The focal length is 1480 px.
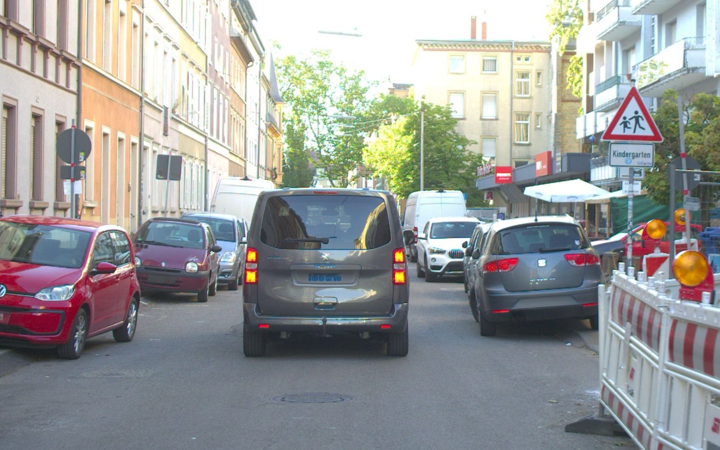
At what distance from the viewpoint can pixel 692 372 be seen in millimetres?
8300

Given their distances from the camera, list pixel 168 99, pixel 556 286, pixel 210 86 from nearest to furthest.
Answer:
pixel 556 286 → pixel 168 99 → pixel 210 86

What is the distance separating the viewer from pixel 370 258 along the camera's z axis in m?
15.7

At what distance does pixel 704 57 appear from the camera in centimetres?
4176

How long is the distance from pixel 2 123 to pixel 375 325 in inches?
490

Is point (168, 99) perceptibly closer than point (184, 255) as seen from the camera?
No

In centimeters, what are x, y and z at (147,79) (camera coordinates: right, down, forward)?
(-630, -428, 4385)

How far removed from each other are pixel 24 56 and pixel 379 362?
13.8 meters

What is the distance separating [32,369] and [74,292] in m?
1.05

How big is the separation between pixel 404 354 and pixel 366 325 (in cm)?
56

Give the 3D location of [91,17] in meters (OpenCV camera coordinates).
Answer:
(-6.18, -4.74, 34.13)

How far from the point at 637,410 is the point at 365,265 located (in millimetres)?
6245

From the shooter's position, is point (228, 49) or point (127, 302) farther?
point (228, 49)

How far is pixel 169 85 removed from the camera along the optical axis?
4870 cm

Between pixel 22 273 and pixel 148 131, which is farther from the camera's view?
pixel 148 131

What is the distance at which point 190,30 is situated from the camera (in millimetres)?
54092

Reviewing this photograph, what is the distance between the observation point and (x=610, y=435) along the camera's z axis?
35.2ft

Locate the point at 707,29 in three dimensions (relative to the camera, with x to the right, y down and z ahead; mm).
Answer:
(10580, -5905, 44842)

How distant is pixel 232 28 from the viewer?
235 feet

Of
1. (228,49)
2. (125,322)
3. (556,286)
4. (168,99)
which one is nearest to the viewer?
(125,322)

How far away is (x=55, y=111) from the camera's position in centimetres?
3037

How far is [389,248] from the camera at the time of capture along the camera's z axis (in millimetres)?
15635

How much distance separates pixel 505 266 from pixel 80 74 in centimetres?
1608
